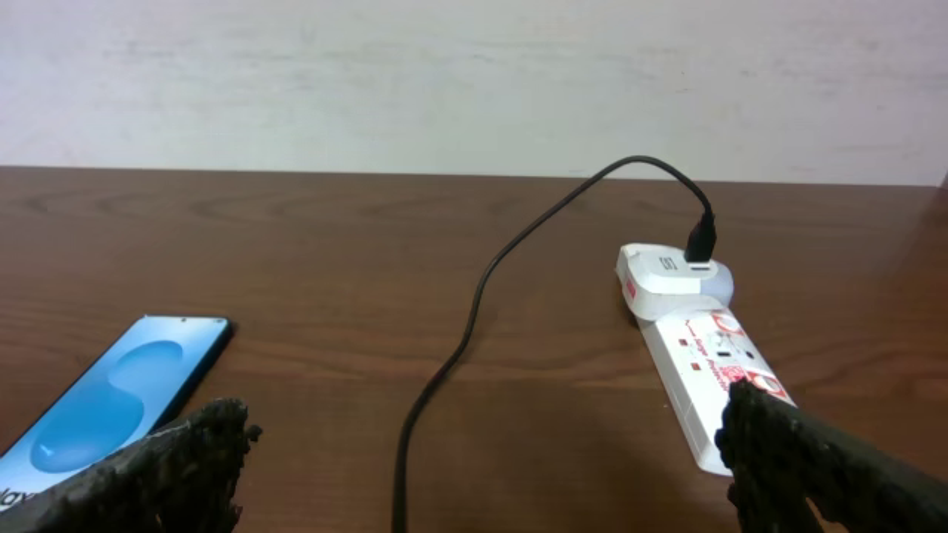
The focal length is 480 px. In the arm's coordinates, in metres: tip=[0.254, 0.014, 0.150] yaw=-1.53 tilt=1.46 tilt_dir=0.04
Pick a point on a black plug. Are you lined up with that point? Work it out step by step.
Black plug: pixel (704, 236)
Spot straight below the gripper: below the picture
Error right in the picture: about 0.159 m
Error up in the picture: about 0.229 m
Picture right, in the arm's axes = (cos(yaw), sin(yaw)) = (cos(-1.53), sin(-1.53)) = (0.041, -0.999)
Picture up, in the arm's axes = (-sin(yaw), cos(yaw)) = (0.999, 0.041)
Move = error right * picture right + error up * picture up = 0.159 * (0.041, -0.999) + 0.229 * (0.999, 0.041) = (0.235, -0.149) m
Target = tip + move = (0.254, 0.014) + (0.235, -0.149) = (0.489, -0.135) m
Distance to move = sqrt(0.235^2 + (-0.149)^2) = 0.278 m
Lined up (within 0.02 m)? 0.278 >= 0.02, so no
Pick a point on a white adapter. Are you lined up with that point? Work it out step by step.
White adapter: pixel (668, 277)
Spot straight below the gripper: below the picture
Error right in the picture: about 0.135 m
Error up in the picture: about 0.213 m
Picture right, in the arm's axes = (cos(yaw), sin(yaw)) = (cos(-1.53), sin(-1.53)) = (0.041, -0.999)
Picture up, in the arm's axes = (-sin(yaw), cos(yaw)) = (0.999, 0.041)
Move = error right * picture right + error up * picture up = 0.135 * (0.041, -0.999) + 0.213 * (0.999, 0.041) = (0.218, -0.126) m
Target = tip + move = (0.254, 0.014) + (0.218, -0.126) = (0.472, -0.112) m
Distance to move = sqrt(0.218^2 + (-0.126)^2) = 0.252 m
Lined up (within 0.02 m)? 0.252 >= 0.02, so no
